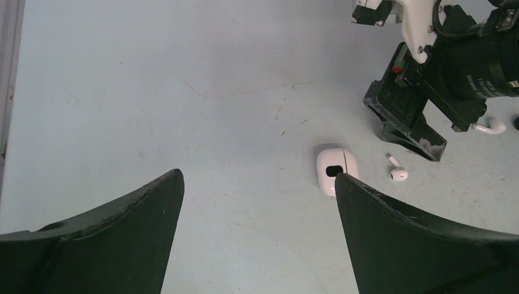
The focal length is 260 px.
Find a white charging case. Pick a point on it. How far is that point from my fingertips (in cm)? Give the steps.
Where the fingertips would meet: at (257, 179), depth ≈ 14.9 cm
White charging case: at (336, 159), depth ≈ 29.3 cm
Forward = object depth - fingertip depth = 29.3 - 14.9 = 14.4 cm
Right of the fingertips ≈ 8.6 cm
Down from the fingertips ≈ -0.4 cm
Total distance = √(forward² + right² + down²) = √(14.4² + 8.6² + (-0.4)²) = 16.8 cm
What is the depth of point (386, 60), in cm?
34.1
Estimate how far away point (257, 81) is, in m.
0.34
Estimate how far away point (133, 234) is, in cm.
9.9
